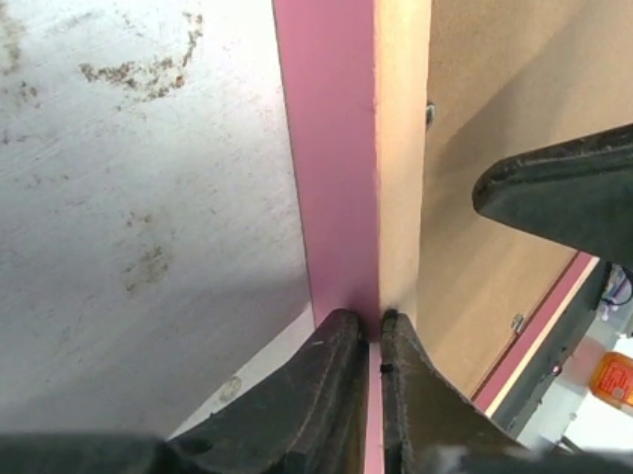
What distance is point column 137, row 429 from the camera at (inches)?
~4.9 inches
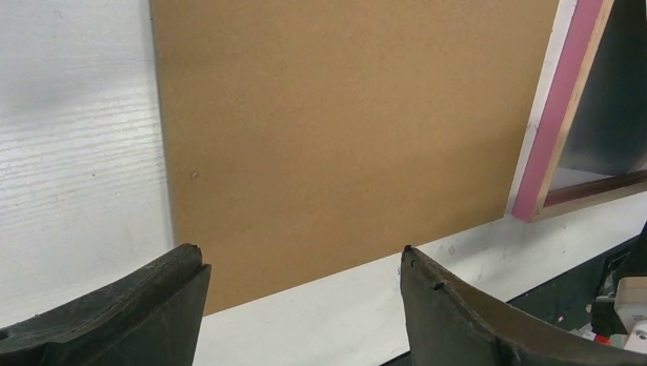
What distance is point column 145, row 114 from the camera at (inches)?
~8.7 inches
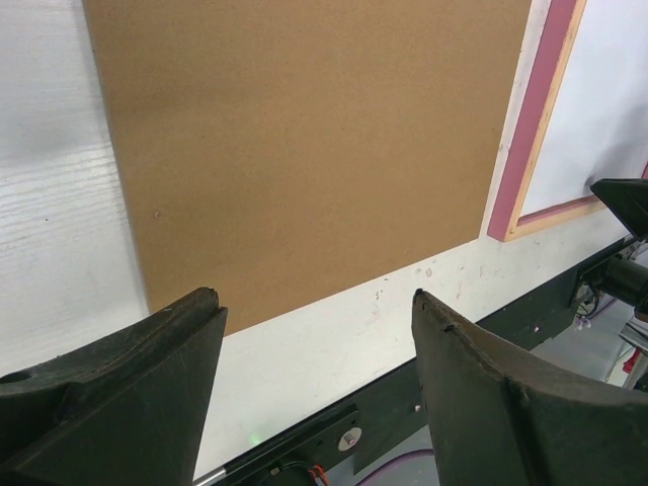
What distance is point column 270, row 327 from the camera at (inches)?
~12.6 inches
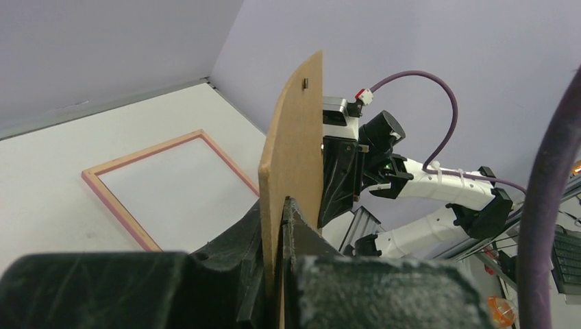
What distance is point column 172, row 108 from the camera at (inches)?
~34.3 inches
